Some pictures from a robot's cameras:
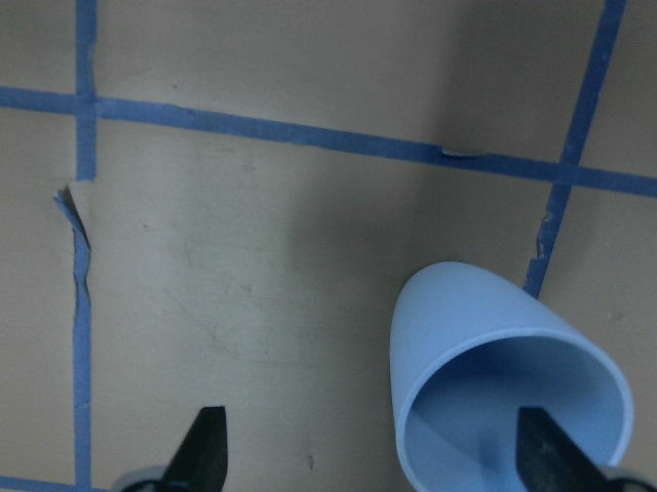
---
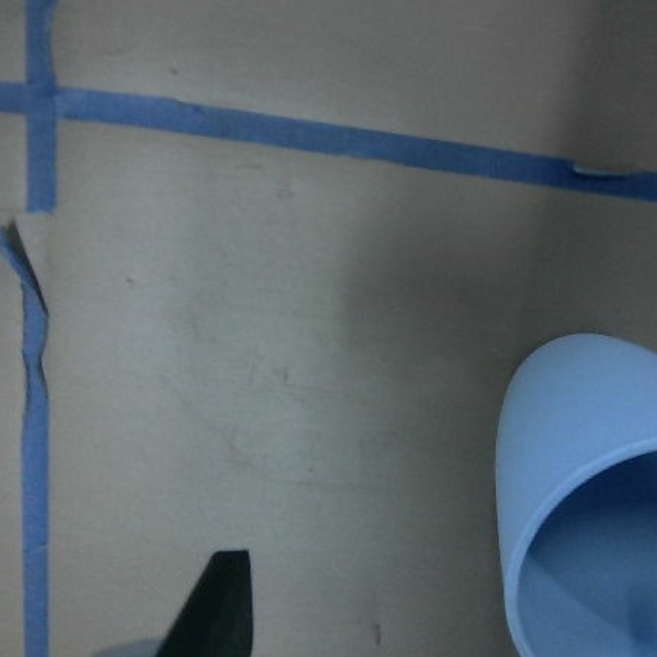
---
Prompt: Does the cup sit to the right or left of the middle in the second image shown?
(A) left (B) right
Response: B

